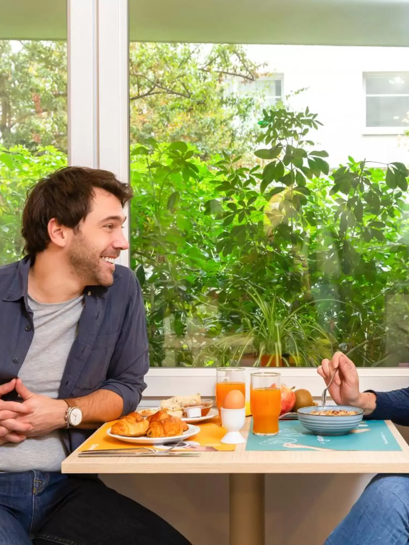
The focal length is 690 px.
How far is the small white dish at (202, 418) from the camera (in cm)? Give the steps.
Edge pixels: (136, 412), (218, 413)
Real size ≈ 20.0 cm
Apparent size = √((218 - 136)² + (413 - 412)²) = 82 px
Depth = focal length · real size / apparent size = 690 · 20.0 / 82 = 168.3 cm
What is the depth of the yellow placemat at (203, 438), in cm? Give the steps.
Edge pixels: (81, 445), (235, 446)
Real size ≈ 33.2 cm
Apparent size = √((235 - 81)² + (446 - 445)²) = 154 px
Depth = focal length · real size / apparent size = 690 · 33.2 / 154 = 148.8 cm
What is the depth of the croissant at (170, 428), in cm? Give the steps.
Edge pixels: (146, 432), (188, 426)
Real size ≈ 9.1 cm
Apparent size = √((188 - 146)² + (432 - 426)²) = 42 px
Depth = focal length · real size / apparent size = 690 · 9.1 / 42 = 149.5 cm
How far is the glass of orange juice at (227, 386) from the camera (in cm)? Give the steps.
Edge pixels: (230, 367), (230, 408)
Real size ≈ 9.8 cm
Apparent size = 408 - 367 = 41 px
Depth = focal length · real size / apparent size = 690 · 9.8 / 41 = 164.9 cm
